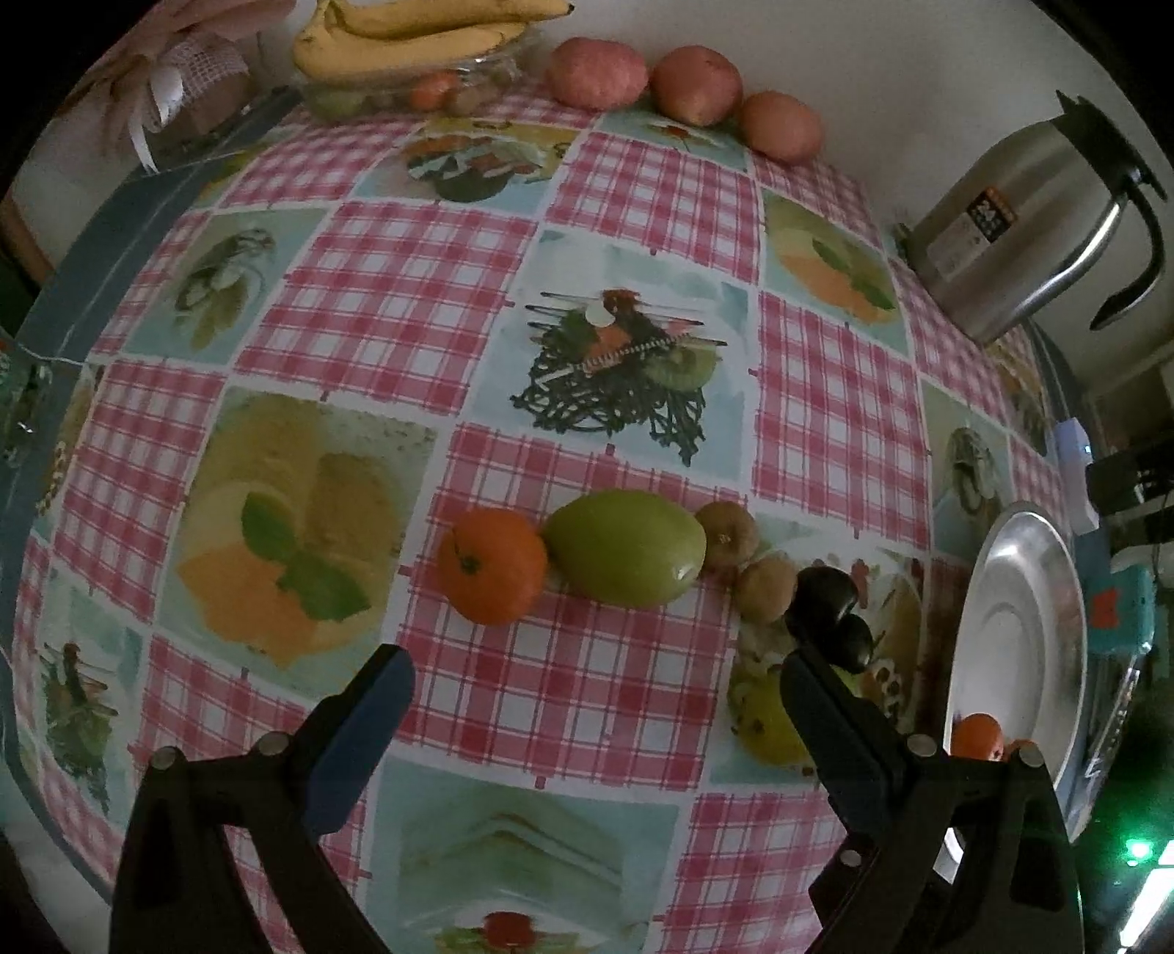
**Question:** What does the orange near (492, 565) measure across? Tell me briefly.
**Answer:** I'd estimate 3.6 centimetres.

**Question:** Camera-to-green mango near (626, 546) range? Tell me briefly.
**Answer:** 13.5 centimetres, roughly.

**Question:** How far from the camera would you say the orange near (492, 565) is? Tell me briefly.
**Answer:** Depth: 12.8 centimetres.

